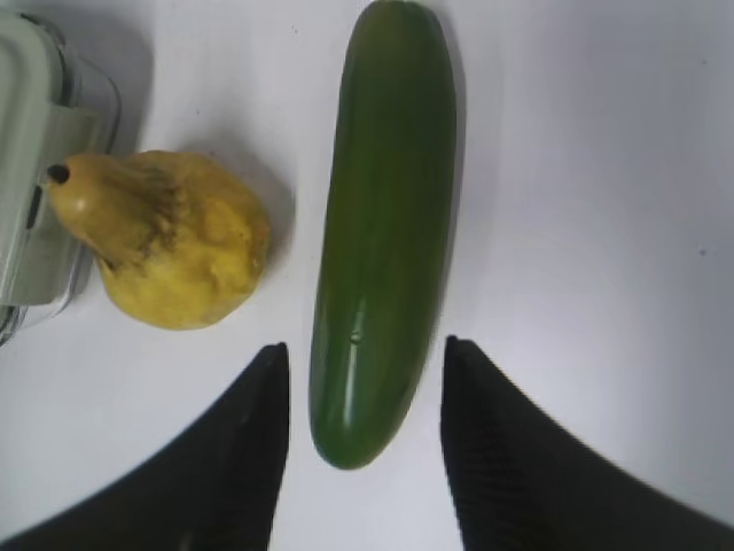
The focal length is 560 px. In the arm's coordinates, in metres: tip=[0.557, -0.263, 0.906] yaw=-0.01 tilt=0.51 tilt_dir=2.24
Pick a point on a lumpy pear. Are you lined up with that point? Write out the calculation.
Lumpy pear: at (173, 235)
Where the gripper would land: (450, 306)
Offset right in the image ≈ -0.089 m
Offset up in the image ≈ 0.029 m
Image right, in the arm's axes = (cos(yaw), sin(yaw)) = (cos(-0.01), sin(-0.01)) = (1.000, -0.010)
Image up, in the arm's axes = (-sin(yaw), cos(yaw)) = (0.010, 1.000)
Move = offset right · image right + offset up · image up = -0.089 · (1.000, -0.010) + 0.029 · (0.010, 1.000) = (-0.089, 0.030) m
Target = tip + move = (0.557, -0.263) + (-0.089, 0.030) = (0.468, -0.233) m
Distance to move = √((-0.089)² + 0.030²) = 0.094 m
Lined up (within 0.02 m)? 0.094 ≥ 0.02, so no
